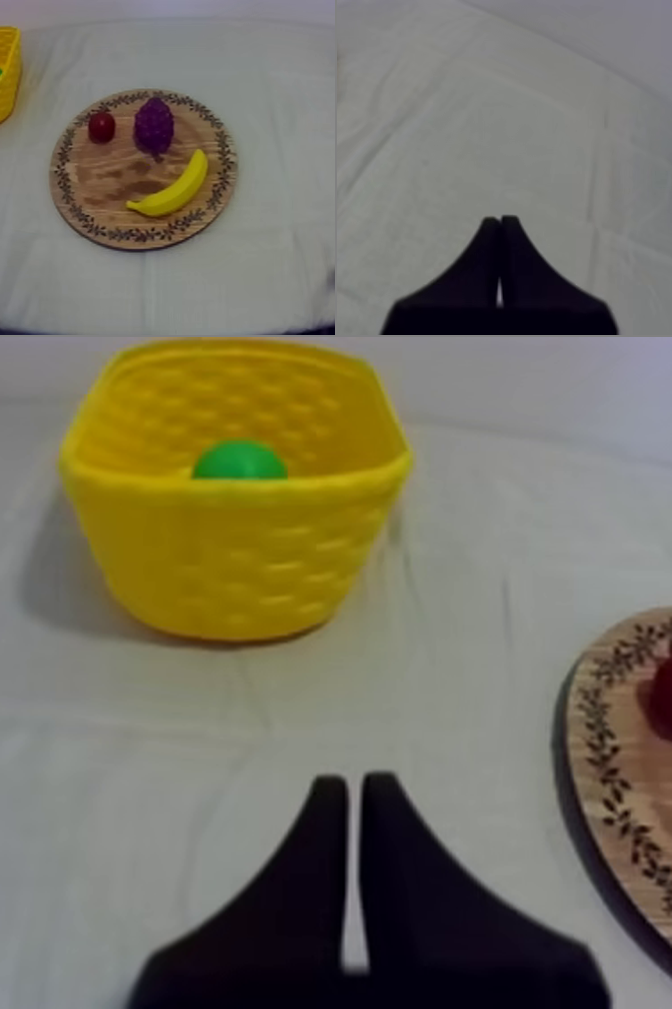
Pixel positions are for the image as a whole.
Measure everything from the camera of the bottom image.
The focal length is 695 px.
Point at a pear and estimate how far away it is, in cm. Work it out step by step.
Position in the image: (240, 459)
Edge pixels: (199, 459), (281, 459)
Size in the image = 281 - 199 = 82 px
Physical size ~ 5.5 cm
Depth = focal length * physical size / size in the image = 695 * 5.5 / 82 = 46.6 cm
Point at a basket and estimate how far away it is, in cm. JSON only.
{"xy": [231, 536], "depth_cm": 33.3}
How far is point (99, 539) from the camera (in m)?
0.352
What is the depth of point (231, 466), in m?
0.431
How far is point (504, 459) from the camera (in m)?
0.634
